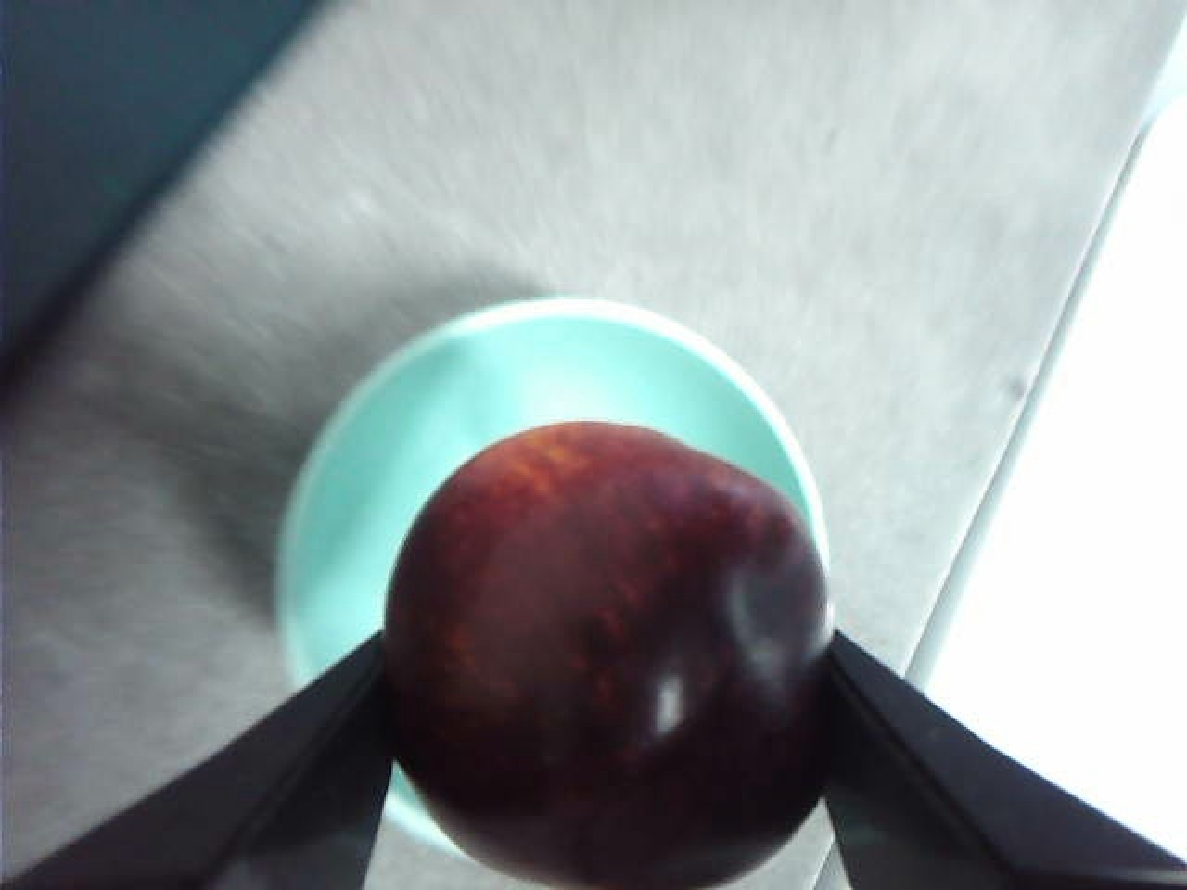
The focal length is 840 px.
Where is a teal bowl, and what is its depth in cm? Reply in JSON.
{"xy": [355, 501], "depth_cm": 19.6}
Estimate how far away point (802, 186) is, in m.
0.28
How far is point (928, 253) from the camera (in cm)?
29.0
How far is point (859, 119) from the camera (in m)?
0.29
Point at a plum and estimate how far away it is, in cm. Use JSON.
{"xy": [609, 646], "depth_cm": 9.0}
